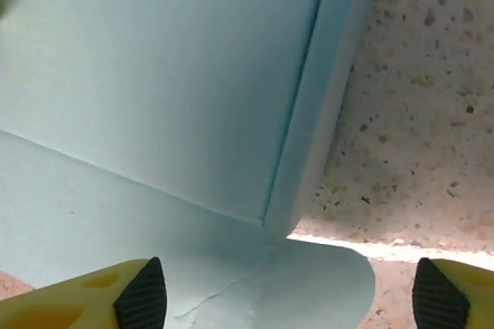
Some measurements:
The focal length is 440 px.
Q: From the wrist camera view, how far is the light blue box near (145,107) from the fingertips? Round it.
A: 6cm
